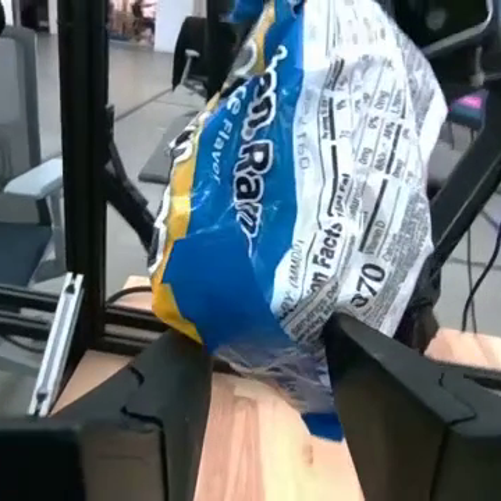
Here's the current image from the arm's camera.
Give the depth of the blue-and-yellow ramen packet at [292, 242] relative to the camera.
9.5 cm
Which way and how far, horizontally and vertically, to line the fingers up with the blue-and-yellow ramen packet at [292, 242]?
right 0.2 cm; up 2.4 cm
